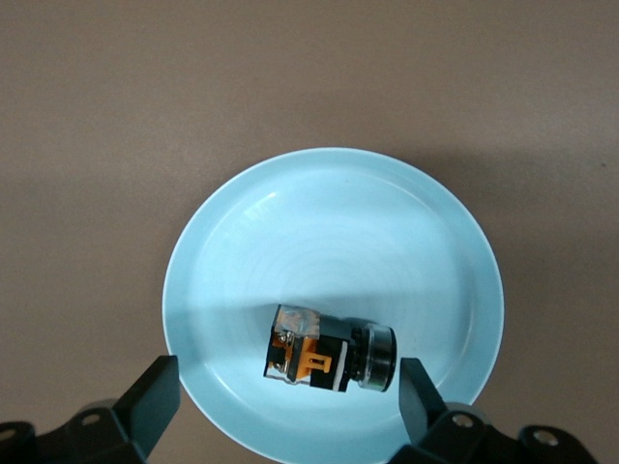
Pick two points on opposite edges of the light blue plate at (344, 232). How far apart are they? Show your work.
Physical size ≈ 18.7 cm
Edge pixels: (192, 399), (467, 211)
Size in the image = √((467 − 192)² + (399 − 211)²) = 333 px
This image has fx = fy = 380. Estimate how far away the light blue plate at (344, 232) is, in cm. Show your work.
Distance = focal length × physical size / size in the image = 380 × 18.7 / 333 = 21.3 cm
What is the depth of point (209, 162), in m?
0.212
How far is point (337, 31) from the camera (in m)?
0.198
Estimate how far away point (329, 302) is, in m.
0.221
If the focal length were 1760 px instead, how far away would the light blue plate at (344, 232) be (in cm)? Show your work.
Distance = focal length × physical size / size in the image = 1760 × 18.7 / 333 = 98.8 cm
